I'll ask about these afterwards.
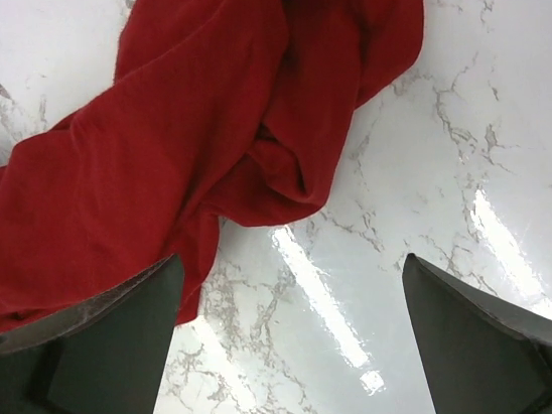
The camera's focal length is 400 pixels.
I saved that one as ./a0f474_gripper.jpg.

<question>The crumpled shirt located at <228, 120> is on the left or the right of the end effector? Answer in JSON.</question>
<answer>{"answer": "left"}</answer>
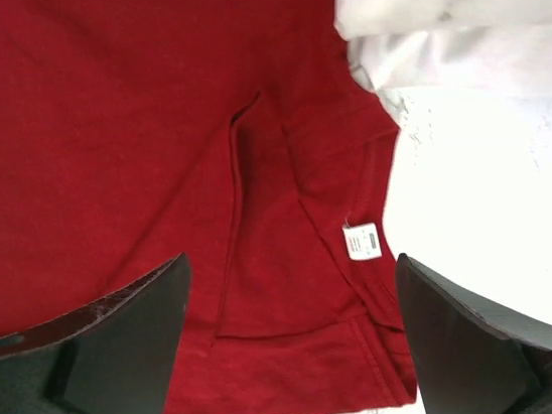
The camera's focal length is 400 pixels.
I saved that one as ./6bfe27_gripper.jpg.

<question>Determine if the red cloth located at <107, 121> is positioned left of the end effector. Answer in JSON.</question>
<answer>{"answer": true}</answer>
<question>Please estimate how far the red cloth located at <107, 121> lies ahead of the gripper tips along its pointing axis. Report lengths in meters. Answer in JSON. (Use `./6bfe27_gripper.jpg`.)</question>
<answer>{"answer_m": 0.110}</answer>
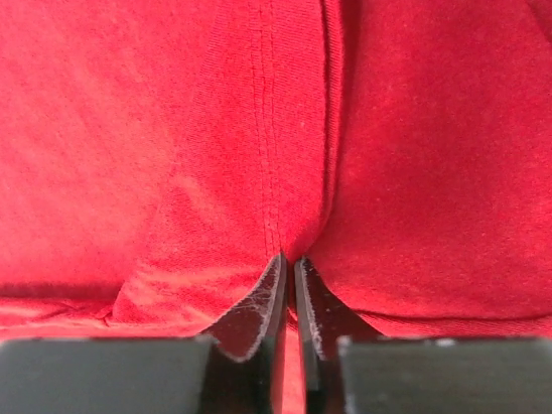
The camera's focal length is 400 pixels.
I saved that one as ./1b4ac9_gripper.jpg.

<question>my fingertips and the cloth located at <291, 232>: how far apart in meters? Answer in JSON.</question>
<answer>{"answer_m": 0.018}</answer>
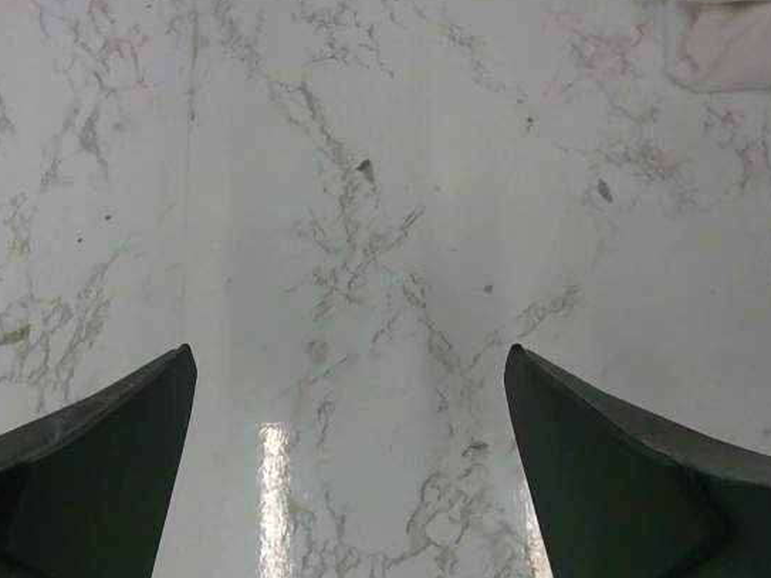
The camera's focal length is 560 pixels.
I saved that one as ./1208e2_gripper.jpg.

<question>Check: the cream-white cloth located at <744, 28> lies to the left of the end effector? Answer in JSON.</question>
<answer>{"answer": false}</answer>
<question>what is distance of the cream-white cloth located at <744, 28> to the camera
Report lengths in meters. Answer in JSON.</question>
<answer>{"answer_m": 0.269}</answer>
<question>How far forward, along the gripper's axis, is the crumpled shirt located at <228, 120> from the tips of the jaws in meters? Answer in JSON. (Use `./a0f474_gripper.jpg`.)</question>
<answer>{"answer_m": 0.072}</answer>
